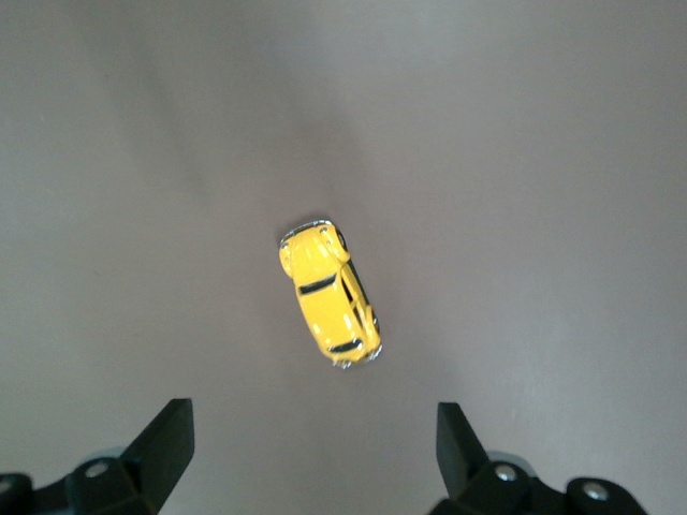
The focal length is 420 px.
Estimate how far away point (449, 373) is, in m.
0.325
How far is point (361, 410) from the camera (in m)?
0.341
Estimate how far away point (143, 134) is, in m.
0.313
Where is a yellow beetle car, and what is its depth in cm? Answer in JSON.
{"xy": [339, 315], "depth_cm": 28.9}
